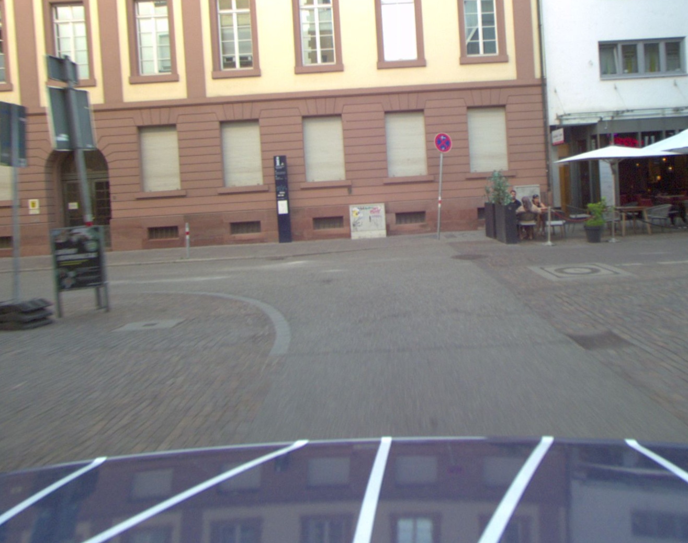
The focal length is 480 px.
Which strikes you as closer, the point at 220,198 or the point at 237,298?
the point at 237,298

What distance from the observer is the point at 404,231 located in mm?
15491

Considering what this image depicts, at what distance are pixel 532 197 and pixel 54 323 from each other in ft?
42.1

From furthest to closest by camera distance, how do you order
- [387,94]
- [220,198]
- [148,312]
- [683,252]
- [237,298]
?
[220,198] → [387,94] → [683,252] → [237,298] → [148,312]

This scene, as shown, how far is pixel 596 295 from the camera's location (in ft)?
22.0

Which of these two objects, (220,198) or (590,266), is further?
(220,198)

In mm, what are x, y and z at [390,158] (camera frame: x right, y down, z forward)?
(1529, -3777, 15351)

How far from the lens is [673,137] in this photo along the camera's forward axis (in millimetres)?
14381

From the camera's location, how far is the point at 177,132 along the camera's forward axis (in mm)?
15528

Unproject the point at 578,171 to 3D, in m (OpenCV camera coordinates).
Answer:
(8.36, -3.56, 16.00)

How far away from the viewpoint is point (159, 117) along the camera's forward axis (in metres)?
15.4

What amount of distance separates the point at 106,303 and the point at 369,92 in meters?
9.93

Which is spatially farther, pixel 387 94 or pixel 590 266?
pixel 387 94

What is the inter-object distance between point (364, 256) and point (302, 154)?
476 cm

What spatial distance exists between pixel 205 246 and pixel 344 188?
4.90 m

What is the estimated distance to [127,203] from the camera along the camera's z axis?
16055mm

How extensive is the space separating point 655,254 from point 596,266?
208 cm

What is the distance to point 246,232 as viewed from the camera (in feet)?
52.8

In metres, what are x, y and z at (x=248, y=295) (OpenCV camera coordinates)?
(-1.62, 0.36, 8.56)

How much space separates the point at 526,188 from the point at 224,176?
9953 millimetres

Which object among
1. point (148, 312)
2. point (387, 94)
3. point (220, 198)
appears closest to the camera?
point (148, 312)

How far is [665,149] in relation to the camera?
39.9 feet

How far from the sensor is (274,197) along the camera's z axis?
51.4 ft
